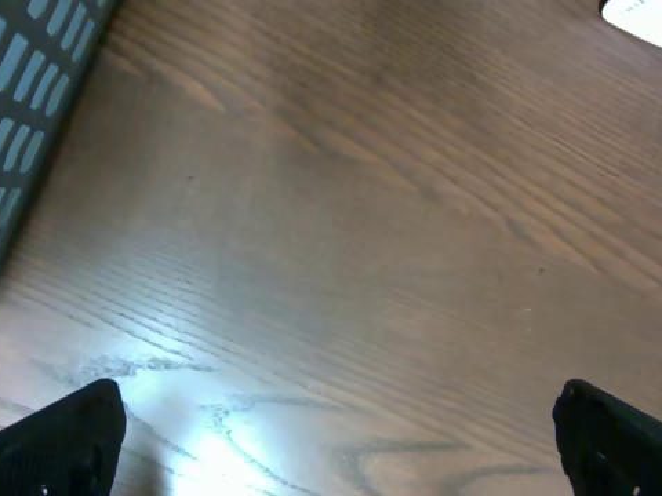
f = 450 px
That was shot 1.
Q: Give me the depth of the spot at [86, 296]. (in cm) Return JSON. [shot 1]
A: {"value_cm": 32.3}
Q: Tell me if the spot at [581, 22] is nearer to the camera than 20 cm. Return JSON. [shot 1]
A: {"value": false}
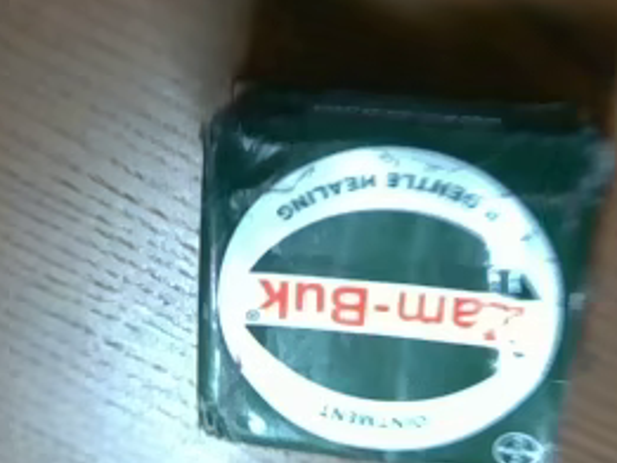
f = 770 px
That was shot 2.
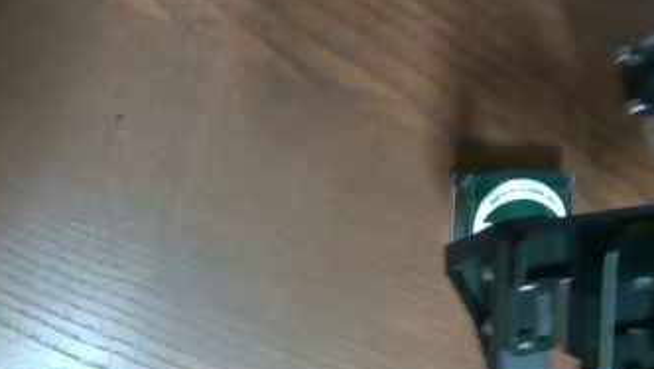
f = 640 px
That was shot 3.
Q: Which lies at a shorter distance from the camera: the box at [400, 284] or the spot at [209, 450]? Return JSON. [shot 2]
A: {"value": "box at [400, 284]"}
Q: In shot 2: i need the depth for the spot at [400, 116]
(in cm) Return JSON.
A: {"value_cm": 11.9}
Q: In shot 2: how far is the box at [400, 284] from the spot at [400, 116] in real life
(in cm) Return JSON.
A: {"value_cm": 2.7}
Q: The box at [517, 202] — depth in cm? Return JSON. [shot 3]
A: {"value_cm": 34.2}
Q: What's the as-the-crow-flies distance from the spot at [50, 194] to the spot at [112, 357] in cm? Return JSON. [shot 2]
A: {"value_cm": 3.8}
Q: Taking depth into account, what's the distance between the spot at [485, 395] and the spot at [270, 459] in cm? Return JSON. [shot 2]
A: {"value_cm": 6.0}
